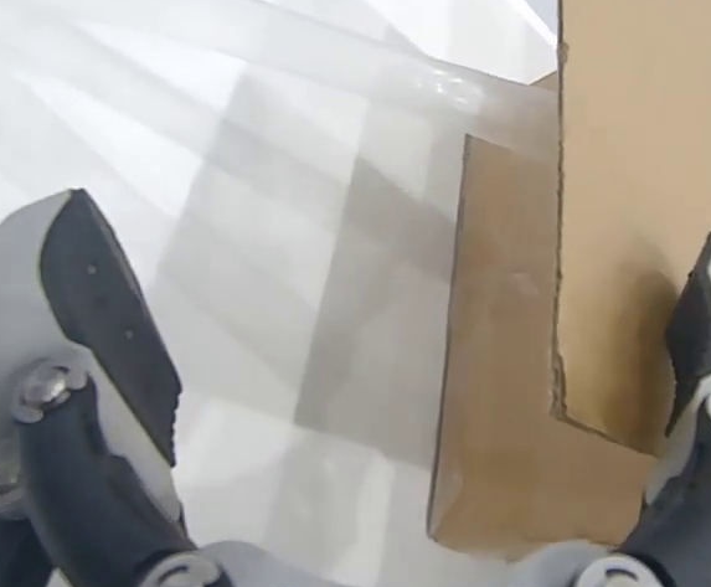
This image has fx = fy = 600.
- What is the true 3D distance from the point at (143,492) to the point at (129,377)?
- 2.2cm
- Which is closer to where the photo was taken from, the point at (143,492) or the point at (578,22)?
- The point at (143,492)
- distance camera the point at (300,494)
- 23.6cm
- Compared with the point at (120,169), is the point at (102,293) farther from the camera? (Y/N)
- N
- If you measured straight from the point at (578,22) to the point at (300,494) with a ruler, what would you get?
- 18.9cm
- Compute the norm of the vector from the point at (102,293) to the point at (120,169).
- 12.8cm
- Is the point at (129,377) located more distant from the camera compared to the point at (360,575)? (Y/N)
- N
